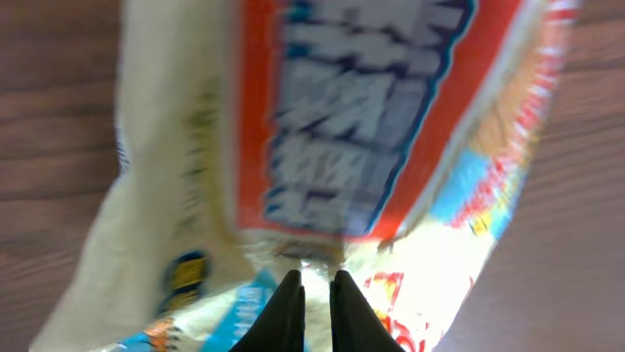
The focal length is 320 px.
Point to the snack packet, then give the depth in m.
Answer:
(332, 127), 0.102 m

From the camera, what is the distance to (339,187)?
0.108 m

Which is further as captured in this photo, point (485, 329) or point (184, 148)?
point (485, 329)

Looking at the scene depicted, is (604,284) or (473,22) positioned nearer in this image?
(473,22)

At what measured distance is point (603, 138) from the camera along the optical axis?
0.374 feet

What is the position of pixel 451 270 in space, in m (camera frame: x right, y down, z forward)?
(0.055, 0.038, 0.126)

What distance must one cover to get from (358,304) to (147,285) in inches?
3.19

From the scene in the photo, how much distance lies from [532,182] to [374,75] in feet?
0.244

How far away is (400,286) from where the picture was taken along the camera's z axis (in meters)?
0.122

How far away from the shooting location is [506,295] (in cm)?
13.5

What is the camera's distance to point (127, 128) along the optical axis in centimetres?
9.9

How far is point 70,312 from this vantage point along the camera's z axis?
0.119 m

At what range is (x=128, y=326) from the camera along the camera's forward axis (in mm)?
119

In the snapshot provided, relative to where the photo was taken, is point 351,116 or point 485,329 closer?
point 351,116

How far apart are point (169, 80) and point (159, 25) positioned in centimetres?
1.5

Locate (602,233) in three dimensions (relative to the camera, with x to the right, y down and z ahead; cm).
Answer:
(11.7, 2.3, 12.8)

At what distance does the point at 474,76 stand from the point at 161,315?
0.450ft

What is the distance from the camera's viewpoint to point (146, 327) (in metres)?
0.119
